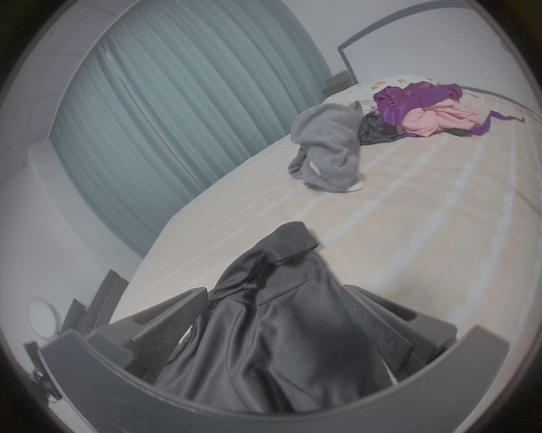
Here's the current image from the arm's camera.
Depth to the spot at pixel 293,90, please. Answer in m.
About 1.077 meters from the camera.

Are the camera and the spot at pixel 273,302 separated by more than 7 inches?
No

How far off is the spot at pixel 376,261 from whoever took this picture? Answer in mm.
Somewhere near 121 millimeters.

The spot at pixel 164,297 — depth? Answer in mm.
The spot at pixel 164,297 sits about 281 millimeters away.

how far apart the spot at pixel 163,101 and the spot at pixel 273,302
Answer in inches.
My estimate is 66.4 inches.

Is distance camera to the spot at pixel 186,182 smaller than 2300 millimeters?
Yes

